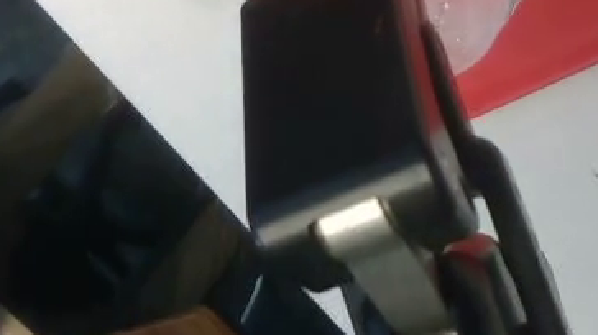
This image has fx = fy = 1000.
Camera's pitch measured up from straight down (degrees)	51 degrees
